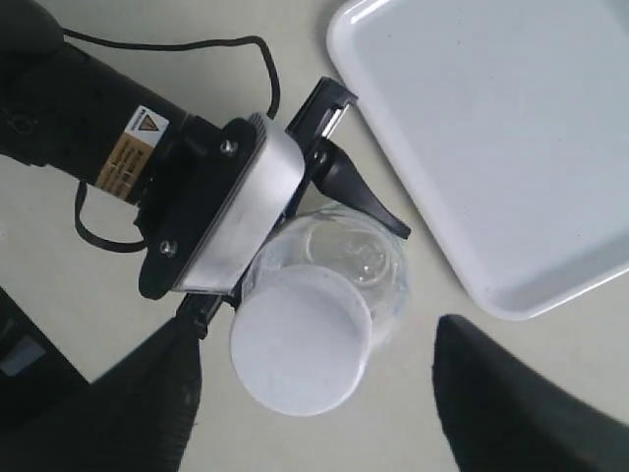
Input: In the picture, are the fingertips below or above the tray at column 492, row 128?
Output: In the picture, the fingertips are below the tray at column 492, row 128.
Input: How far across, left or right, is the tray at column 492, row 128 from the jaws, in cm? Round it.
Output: The TCP must translate sideways to align with the tray at column 492, row 128, by 13cm to the right.
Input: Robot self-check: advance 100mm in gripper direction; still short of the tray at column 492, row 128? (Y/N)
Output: Y
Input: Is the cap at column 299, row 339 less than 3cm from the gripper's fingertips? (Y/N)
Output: Y
